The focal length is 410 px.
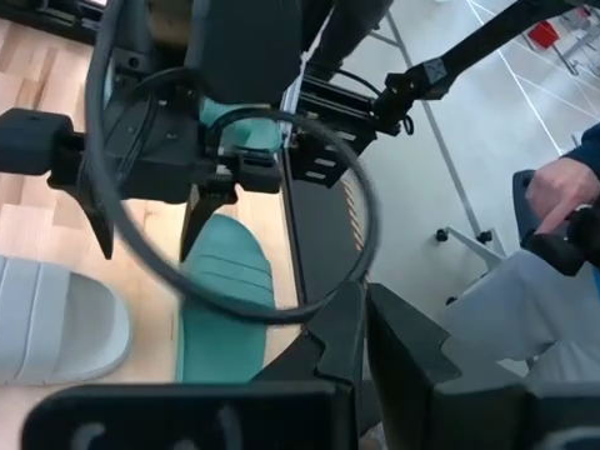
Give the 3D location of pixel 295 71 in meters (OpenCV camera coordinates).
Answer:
(-0.002, -0.083, 0.220)

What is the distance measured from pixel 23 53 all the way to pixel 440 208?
2068 mm

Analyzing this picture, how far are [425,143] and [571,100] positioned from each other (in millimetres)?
3133

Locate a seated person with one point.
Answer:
(559,190)

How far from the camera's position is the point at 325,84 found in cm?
74.1

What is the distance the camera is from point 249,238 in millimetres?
497

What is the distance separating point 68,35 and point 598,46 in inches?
226.95

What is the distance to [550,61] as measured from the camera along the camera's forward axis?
4.822 m

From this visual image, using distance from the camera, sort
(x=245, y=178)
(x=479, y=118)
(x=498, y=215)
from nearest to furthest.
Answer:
(x=245, y=178) < (x=498, y=215) < (x=479, y=118)

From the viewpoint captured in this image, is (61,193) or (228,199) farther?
(61,193)

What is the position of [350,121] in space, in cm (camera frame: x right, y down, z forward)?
(9.7, -19.6, 76.6)

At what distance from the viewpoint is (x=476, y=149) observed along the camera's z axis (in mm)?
2793

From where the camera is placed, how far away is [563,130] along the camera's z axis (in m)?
3.798

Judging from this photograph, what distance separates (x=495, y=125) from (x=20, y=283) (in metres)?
3.438

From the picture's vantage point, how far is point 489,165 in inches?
108.23

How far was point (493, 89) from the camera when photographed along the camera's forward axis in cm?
351.0

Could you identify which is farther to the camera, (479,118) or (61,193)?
(479,118)

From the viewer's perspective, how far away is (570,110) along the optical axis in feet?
13.871
